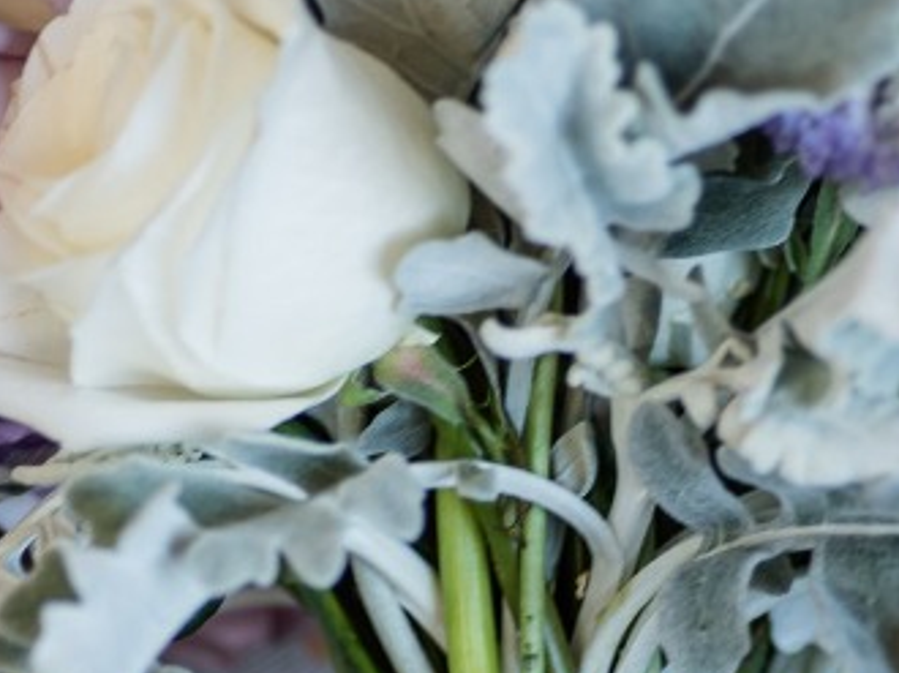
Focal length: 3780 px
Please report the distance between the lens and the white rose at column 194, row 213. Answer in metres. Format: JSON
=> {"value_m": 0.494}
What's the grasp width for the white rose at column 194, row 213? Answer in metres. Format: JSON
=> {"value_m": 0.065}
